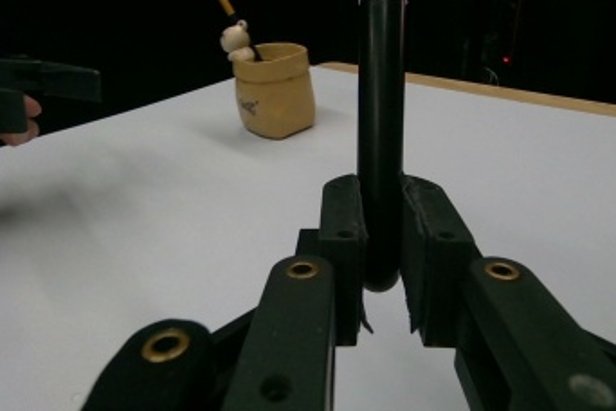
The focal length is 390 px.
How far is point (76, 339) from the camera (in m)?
0.195
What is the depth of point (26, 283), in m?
0.235
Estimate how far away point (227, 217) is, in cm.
27.7
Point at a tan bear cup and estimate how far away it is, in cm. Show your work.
Pixel: (272, 80)
Endpoints: (236, 96), (311, 85)
Span in the image = sqrt((311 - 236)^2 + (96 - 85)^2) = 76 px
Physical span ≈ 7.4 cm
Distance from the camera = focal length * physical span / span in the image = 390 * 7.4 / 76 = 38.0 cm
